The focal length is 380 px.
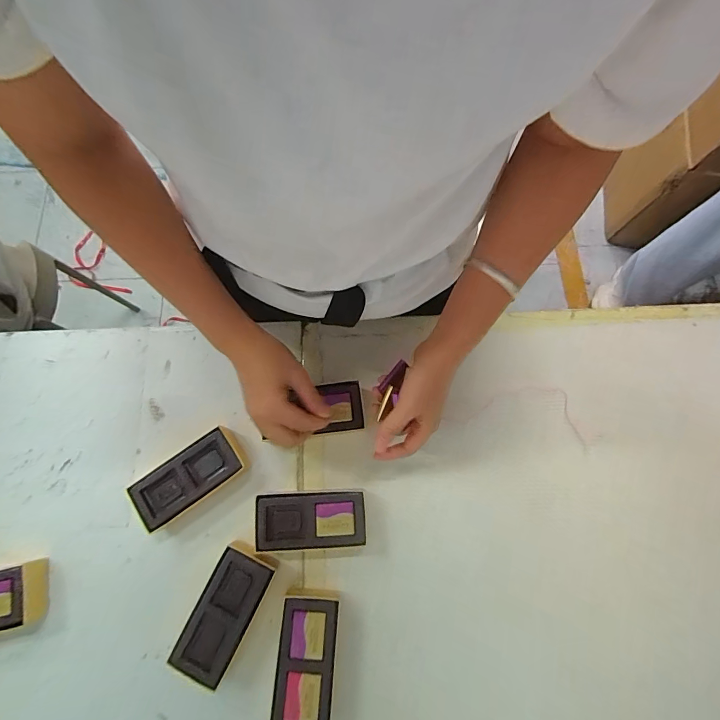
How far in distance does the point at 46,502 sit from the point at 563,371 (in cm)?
61.8

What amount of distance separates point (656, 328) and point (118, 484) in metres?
0.683

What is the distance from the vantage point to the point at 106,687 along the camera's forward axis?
378 mm

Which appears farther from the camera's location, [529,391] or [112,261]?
[112,261]

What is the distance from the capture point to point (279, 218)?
251mm

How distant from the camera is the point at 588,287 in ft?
4.359

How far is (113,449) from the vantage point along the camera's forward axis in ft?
1.438

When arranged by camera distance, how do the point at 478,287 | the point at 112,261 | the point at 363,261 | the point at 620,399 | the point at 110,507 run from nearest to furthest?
the point at 363,261, the point at 478,287, the point at 110,507, the point at 620,399, the point at 112,261

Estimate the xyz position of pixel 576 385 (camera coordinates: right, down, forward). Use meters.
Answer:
(0.265, 0.031, 0.467)

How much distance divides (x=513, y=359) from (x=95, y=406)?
50.6 centimetres

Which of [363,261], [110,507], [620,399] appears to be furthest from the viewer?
[620,399]

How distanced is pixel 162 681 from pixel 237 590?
0.119 metres

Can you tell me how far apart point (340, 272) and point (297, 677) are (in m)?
0.371

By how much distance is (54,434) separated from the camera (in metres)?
0.439

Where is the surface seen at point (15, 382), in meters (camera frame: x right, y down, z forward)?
(-0.413, 0.027, 0.458)

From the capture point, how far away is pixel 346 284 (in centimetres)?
31.4

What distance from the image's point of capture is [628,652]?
14.92 inches

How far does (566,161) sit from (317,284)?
0.675 ft

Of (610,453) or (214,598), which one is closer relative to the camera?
(214,598)

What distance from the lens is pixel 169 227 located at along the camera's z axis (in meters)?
0.324

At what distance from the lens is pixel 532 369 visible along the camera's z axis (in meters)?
0.471

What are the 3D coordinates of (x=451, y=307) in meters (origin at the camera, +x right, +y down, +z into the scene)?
(0.083, -0.047, 0.345)

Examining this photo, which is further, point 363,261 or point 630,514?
point 630,514
